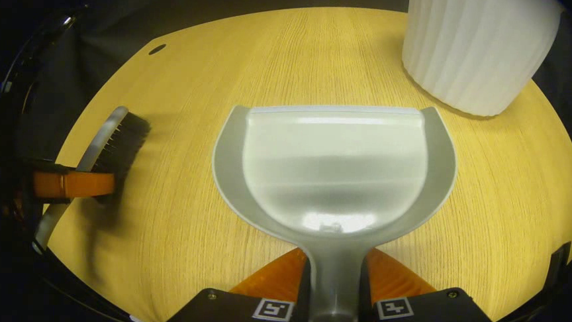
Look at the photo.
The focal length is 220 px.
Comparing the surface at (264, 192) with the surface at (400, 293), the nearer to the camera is the surface at (400, 293).
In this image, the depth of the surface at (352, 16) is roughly 33.7 cm.
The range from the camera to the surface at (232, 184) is 14.9 cm.
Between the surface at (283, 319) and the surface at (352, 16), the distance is 49.9 cm.
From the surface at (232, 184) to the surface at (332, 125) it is 9.5 cm.
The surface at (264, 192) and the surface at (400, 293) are 11.8 cm apart.
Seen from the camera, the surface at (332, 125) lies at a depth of 17.5 cm.
